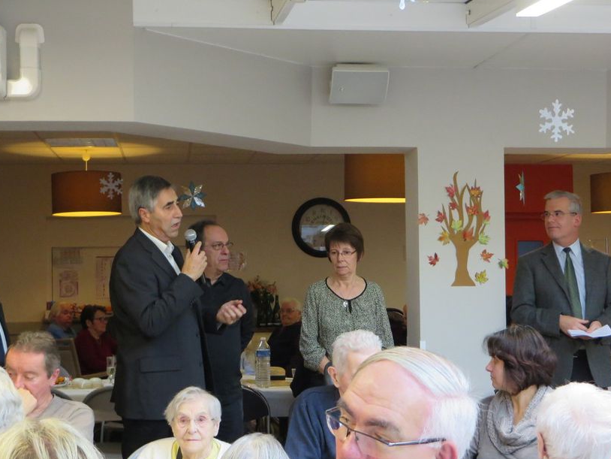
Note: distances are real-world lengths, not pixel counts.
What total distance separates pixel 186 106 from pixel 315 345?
157cm

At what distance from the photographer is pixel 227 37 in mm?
5230

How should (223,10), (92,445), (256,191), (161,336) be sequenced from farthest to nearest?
(256,191) → (223,10) → (161,336) → (92,445)

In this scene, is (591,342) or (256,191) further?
(256,191)

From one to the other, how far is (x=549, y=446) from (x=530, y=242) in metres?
8.06

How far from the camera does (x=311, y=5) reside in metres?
4.99

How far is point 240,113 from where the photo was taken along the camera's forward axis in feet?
18.2

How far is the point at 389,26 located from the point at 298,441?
2.56m

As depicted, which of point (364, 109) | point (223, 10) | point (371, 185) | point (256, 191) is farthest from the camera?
point (256, 191)

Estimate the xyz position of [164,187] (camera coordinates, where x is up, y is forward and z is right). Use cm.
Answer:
(19, 406, -64)

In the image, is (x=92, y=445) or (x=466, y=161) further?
(x=466, y=161)

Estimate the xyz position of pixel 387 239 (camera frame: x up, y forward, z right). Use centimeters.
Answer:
(-13, 1151, 105)

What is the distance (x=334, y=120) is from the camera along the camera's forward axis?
5965 mm

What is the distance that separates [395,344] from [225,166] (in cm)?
496

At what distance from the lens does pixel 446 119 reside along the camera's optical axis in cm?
610

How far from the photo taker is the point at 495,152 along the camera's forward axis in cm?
614

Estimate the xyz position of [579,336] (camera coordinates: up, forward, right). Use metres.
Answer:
(-0.59, 4.99, 1.52)

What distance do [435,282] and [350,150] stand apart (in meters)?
1.06

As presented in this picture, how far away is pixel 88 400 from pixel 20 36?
7.20ft

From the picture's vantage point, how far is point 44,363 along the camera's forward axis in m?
3.78

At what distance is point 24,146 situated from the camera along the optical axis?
31.1 ft

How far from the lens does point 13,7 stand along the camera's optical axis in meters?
4.92

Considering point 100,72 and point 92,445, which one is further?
point 100,72
